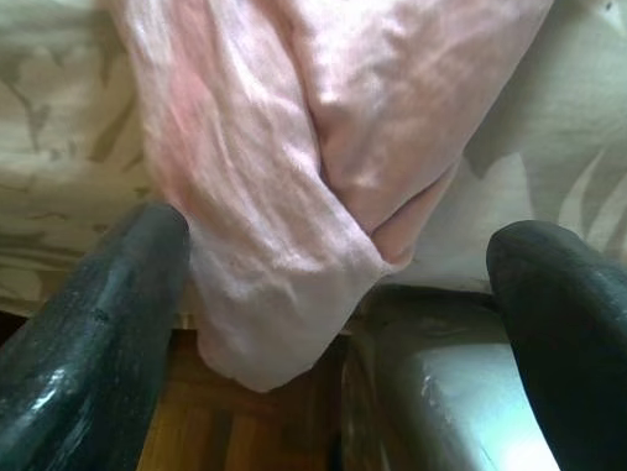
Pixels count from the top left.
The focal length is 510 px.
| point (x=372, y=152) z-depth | 10.5 centimeters. |
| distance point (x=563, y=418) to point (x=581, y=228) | 9.8 centimeters. |
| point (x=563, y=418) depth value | 7.9 centimeters. |
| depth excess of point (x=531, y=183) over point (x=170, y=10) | 4.8 centimeters. |
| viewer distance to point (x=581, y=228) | 15.9 centimeters. |
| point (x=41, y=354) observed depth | 5.8 centimeters. |
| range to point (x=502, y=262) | 9.8 centimeters. |
